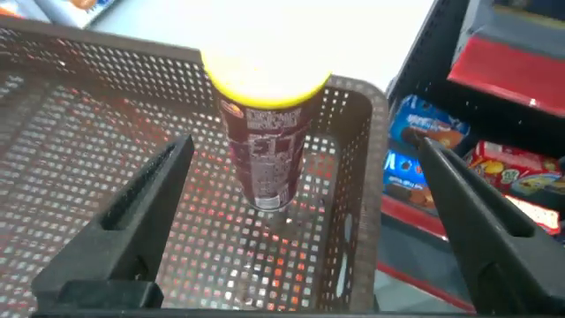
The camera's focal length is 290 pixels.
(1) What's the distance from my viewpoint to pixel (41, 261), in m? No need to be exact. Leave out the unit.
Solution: 0.30
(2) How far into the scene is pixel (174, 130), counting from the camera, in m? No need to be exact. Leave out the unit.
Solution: 0.37
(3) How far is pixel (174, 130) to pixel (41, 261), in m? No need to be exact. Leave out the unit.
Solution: 0.20
